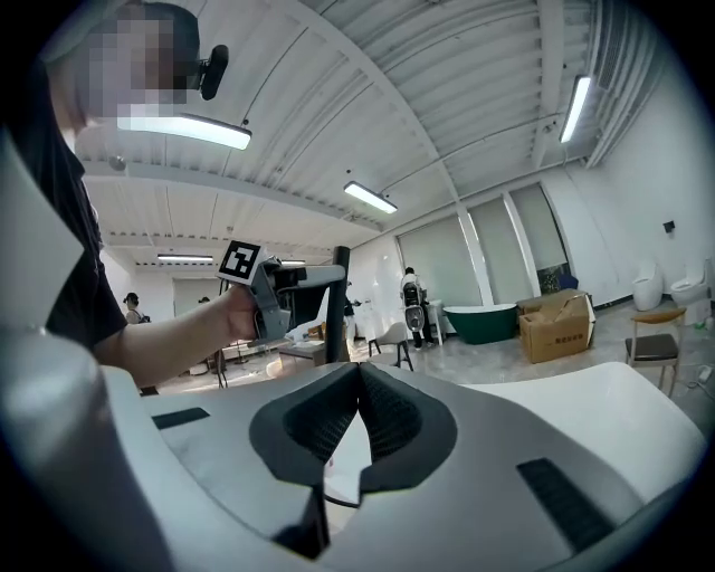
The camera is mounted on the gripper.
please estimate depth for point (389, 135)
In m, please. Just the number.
1.6

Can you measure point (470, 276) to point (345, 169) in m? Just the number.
3.1

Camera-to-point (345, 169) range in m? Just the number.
2.1

